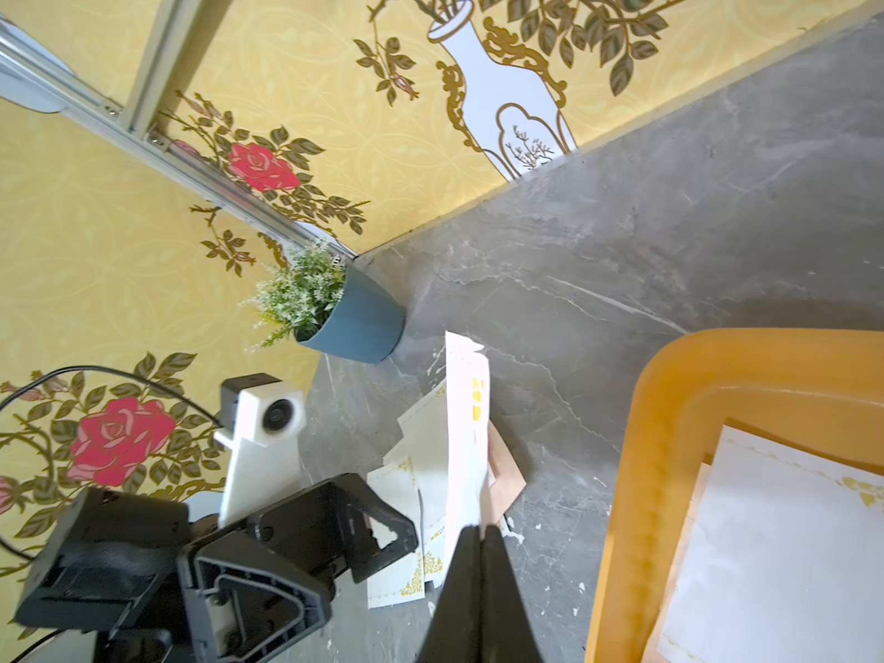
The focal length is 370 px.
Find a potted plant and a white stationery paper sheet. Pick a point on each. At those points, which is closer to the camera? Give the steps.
Potted plant: pixel (322, 302), depth ~ 50.6 cm
White stationery paper sheet: pixel (809, 578), depth ~ 21.0 cm
Compare the depths: 21.0 < 50.6
Closer to the camera: white stationery paper sheet
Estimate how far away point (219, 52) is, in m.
0.51
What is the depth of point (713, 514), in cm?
24.9
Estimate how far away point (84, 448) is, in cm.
54.4
